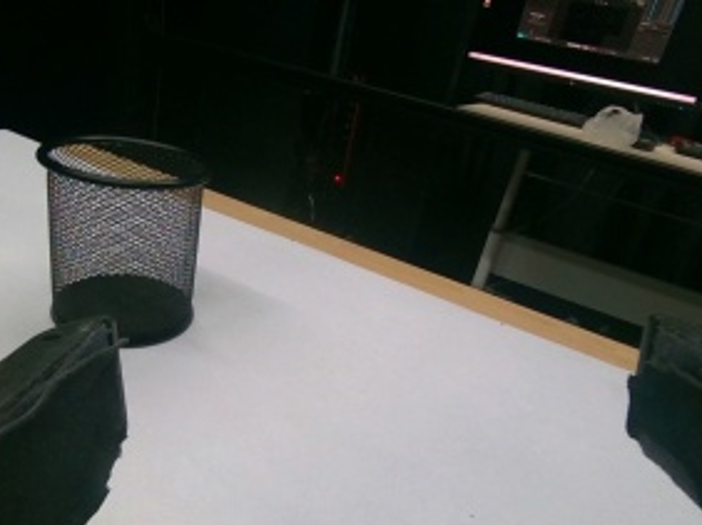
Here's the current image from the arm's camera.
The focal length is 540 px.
- the cup - width: 77mm
- the cup overall length: 121mm
- distance from camera to the cup: 276mm
